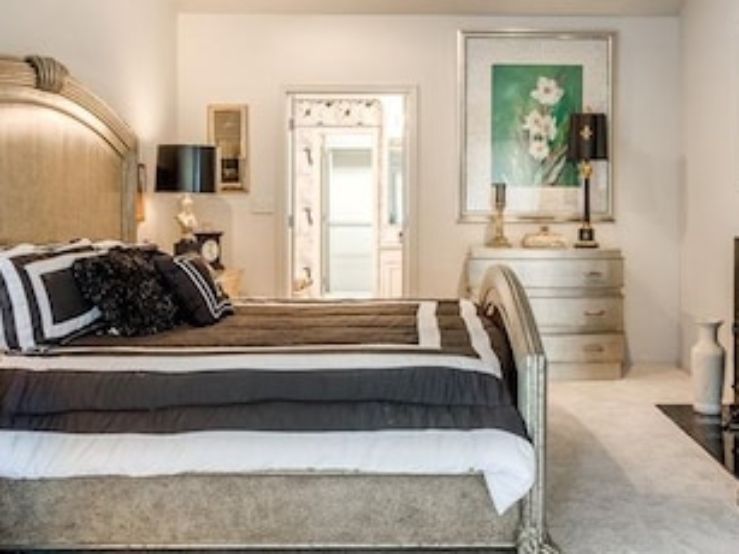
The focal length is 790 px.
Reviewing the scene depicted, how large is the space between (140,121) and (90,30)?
0.88 meters

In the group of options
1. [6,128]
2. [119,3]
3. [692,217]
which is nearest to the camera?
[6,128]

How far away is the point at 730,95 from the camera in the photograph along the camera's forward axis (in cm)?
493

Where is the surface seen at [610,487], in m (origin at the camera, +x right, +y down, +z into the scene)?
(0.99, 0.86, 3.36)

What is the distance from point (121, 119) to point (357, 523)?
2.84 meters

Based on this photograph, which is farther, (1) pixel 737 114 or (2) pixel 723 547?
(1) pixel 737 114

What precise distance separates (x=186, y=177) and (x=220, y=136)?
112 cm

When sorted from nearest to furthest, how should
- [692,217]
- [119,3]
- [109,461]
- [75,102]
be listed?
[109,461] < [75,102] < [119,3] < [692,217]

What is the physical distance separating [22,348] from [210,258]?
2.52m

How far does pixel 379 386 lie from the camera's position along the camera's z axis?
8.34 ft

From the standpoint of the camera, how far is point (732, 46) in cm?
485

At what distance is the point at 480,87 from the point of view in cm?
581

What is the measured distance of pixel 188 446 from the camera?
99.2 inches

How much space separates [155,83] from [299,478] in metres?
3.48

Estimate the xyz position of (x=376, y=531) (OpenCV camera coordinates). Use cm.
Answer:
(2, 81, 262)

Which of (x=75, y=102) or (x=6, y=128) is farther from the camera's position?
(x=75, y=102)

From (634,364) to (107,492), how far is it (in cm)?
438

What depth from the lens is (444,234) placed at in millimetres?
5928

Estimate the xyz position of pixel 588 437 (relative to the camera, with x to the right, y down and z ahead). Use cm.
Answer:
(109, 79, 407)

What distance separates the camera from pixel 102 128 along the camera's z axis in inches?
161

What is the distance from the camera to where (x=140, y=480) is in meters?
2.56

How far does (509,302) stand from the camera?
3109mm

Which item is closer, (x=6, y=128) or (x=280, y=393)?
(x=280, y=393)
